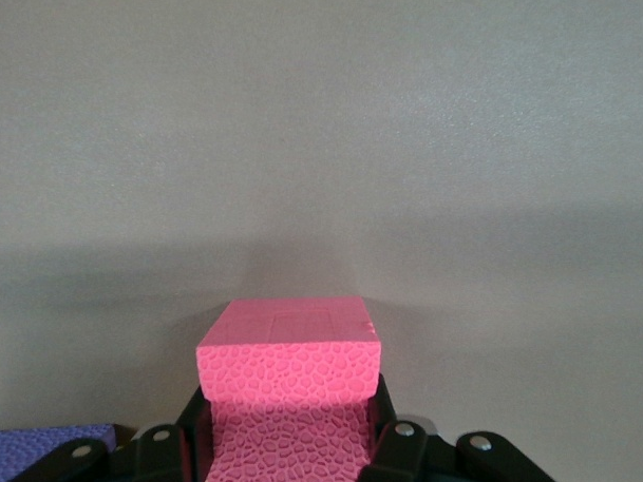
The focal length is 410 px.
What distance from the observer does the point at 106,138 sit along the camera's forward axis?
182mm

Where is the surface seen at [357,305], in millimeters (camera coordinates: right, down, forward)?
(16, 28, 177)

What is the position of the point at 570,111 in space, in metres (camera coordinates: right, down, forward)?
(0.112, -0.059, 0.183)

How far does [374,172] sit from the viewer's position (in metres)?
0.18

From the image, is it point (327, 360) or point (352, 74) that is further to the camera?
point (352, 74)

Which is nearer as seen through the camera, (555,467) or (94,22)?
(94,22)

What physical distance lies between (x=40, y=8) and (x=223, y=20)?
0.08 metres

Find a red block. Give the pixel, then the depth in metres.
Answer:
[288, 394], 0.130 metres

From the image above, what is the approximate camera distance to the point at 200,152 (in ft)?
0.60

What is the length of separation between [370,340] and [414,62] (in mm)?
124

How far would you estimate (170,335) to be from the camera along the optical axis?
0.19m

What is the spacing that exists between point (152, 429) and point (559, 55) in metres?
0.21

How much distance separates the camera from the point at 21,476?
3.78 inches

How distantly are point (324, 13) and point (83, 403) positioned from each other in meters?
0.21

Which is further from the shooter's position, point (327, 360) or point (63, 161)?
point (63, 161)

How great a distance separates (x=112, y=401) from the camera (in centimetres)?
19.7

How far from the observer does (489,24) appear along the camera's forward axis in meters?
0.18

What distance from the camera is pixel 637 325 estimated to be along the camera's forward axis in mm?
196
